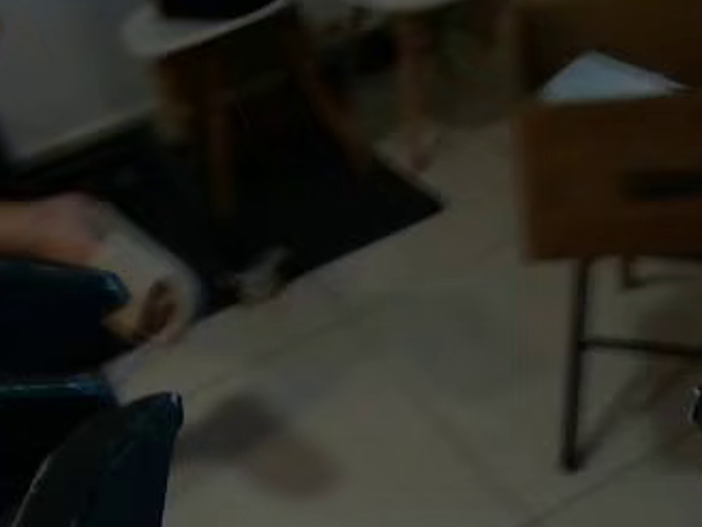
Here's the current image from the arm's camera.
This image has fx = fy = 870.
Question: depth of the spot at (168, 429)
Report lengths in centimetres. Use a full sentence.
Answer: The distance from the camera to the spot at (168, 429) is 10.5 cm.

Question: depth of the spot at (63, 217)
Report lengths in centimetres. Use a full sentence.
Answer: The distance from the camera to the spot at (63, 217) is 98.8 cm.

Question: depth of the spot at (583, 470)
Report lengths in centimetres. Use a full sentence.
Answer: The distance from the camera to the spot at (583, 470) is 105.8 cm.

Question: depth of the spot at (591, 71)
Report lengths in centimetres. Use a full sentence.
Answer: The distance from the camera to the spot at (591, 71) is 90.3 cm.

